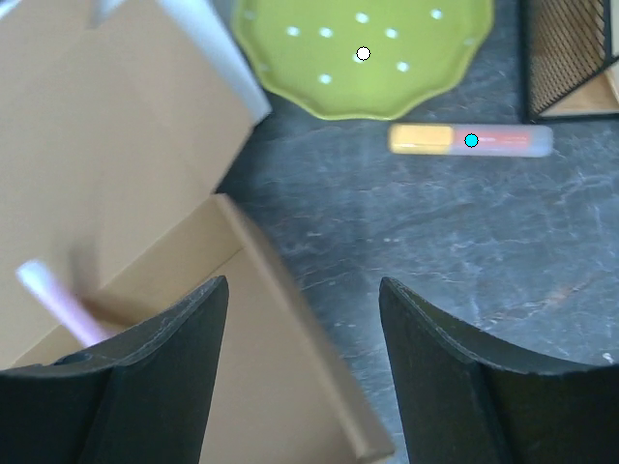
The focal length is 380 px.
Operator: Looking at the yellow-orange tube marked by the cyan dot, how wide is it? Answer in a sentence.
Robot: Side to side, the width of the yellow-orange tube marked by the cyan dot is about 2.2 centimetres.
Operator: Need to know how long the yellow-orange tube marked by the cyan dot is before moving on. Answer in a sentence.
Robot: Tip to tip, the yellow-orange tube marked by the cyan dot measures about 12.0 centimetres.
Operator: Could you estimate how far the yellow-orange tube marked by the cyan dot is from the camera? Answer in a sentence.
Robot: From the viewpoint of this photo, the yellow-orange tube marked by the cyan dot is 28.0 centimetres away.
